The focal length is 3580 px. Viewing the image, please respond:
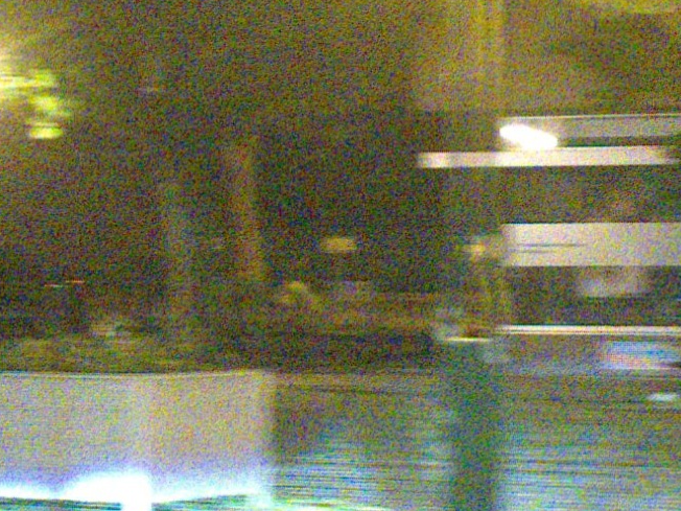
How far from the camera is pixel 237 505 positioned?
18.7 meters

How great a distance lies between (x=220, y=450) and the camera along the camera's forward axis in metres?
18.1

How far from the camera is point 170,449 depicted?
57.7 feet

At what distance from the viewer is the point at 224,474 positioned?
18073 millimetres

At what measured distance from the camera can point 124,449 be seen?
696 inches

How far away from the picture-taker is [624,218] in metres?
42.5

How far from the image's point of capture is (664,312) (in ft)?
138

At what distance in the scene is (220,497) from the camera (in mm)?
18049
